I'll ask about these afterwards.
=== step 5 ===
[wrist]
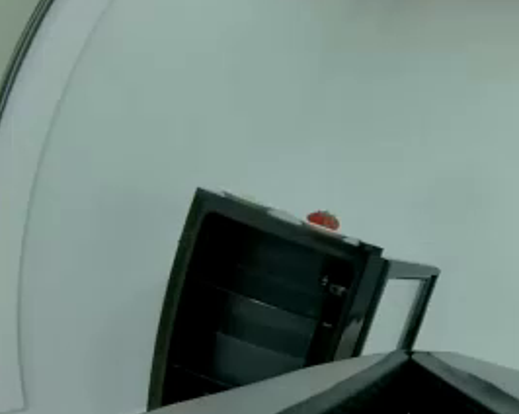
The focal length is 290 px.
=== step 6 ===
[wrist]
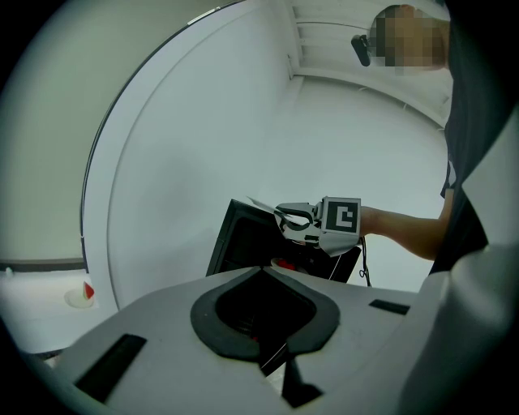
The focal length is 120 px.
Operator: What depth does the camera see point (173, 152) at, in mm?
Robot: 440
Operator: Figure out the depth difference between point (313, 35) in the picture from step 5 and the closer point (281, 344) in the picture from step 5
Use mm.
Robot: 451
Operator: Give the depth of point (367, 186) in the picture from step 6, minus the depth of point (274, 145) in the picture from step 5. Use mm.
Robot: -476
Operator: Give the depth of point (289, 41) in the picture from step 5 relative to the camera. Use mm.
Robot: 1161
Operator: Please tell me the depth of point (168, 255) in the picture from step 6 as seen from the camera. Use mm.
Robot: 533
